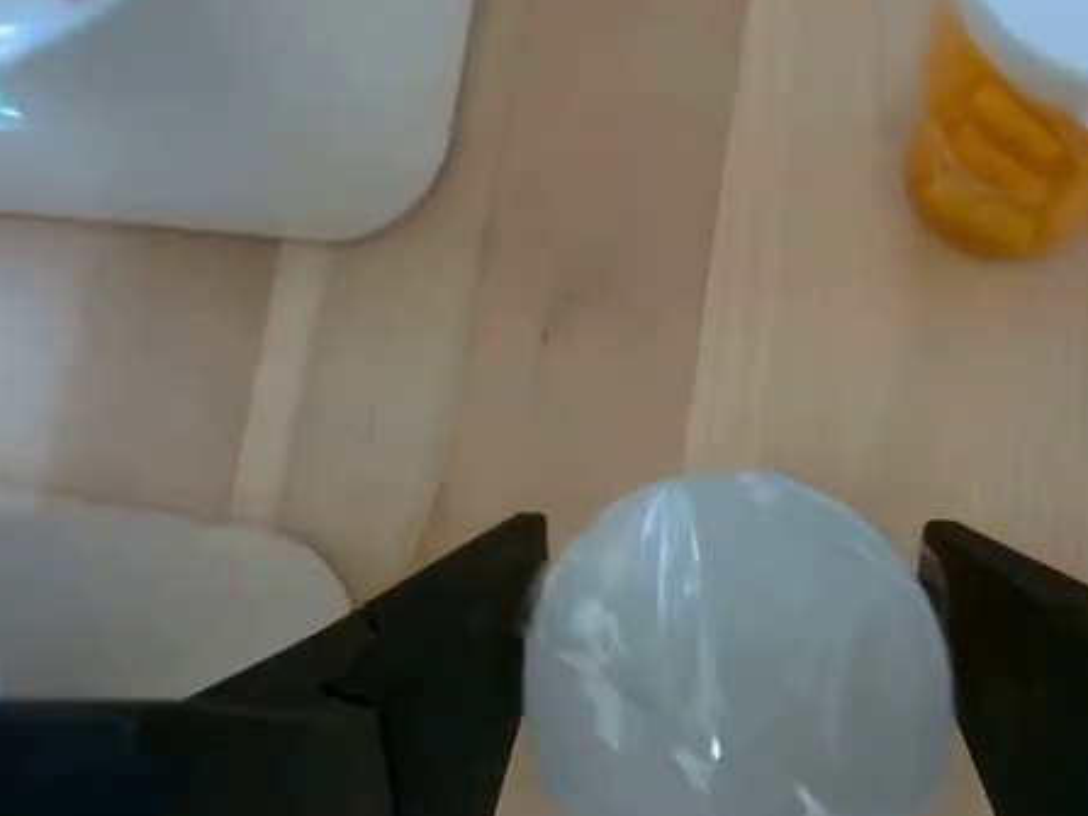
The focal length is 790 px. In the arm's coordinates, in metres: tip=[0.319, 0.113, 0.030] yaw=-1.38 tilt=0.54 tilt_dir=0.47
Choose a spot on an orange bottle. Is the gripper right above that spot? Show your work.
Orange bottle: at (1008, 166)
Spot straight below the gripper: (737, 560)
Error right in the picture ≈ 0.040 m
Error up in the picture ≈ 0.055 m
Picture right, in the arm's axes = (cos(yaw), sin(yaw)) = (cos(-1.38), sin(-1.38)) = (0.190, -0.982)
Picture up, in the arm's axes = (-sin(yaw), cos(yaw)) = (0.982, 0.190)
Move = error right × picture right + error up × picture up = 0.040 × (0.190, -0.982) + 0.055 × (0.982, 0.190) = (0.062, -0.029) m
New position = tip + move = (0.319, 0.113) + (0.062, -0.029) = (0.381, 0.084) m
Length of the move = √(0.062² + (-0.029)²) = 0.068 m
Lined up (within 0.02 m)? 0.068 ≥ 0.02, so no
